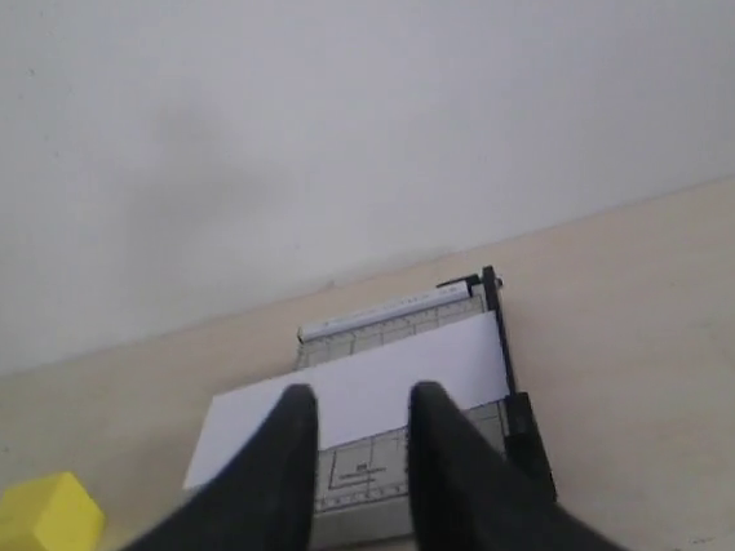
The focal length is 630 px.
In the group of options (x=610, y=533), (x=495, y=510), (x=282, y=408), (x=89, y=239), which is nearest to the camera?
(x=495, y=510)

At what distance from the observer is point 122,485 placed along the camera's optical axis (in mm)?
573

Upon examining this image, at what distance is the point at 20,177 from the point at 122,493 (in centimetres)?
37.4

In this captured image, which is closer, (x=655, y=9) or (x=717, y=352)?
(x=717, y=352)

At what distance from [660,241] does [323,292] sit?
0.362m

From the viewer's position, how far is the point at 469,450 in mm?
91

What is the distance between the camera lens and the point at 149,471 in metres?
0.577

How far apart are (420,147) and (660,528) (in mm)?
409

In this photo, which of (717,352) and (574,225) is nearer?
(717,352)

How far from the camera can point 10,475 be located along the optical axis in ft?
2.160

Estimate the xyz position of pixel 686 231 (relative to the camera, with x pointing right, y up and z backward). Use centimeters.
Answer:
(28.9, 4.0, -58.2)

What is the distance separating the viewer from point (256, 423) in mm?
512

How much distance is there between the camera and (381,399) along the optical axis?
0.481 meters

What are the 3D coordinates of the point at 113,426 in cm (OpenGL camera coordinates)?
(-26.3, -15.6, -66.5)

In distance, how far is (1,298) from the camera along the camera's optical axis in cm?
80.3

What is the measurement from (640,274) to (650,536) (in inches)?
10.18

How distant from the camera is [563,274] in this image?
0.599m

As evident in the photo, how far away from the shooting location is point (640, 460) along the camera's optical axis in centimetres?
40.0

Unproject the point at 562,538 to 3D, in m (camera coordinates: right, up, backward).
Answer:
(0.021, -0.028, -0.070)

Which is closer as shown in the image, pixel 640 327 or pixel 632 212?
pixel 640 327

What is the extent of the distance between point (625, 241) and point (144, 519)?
0.488 meters

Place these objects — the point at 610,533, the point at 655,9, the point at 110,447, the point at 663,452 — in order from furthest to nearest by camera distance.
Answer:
the point at 110,447 > the point at 655,9 > the point at 663,452 > the point at 610,533

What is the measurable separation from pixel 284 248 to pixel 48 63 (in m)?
0.302
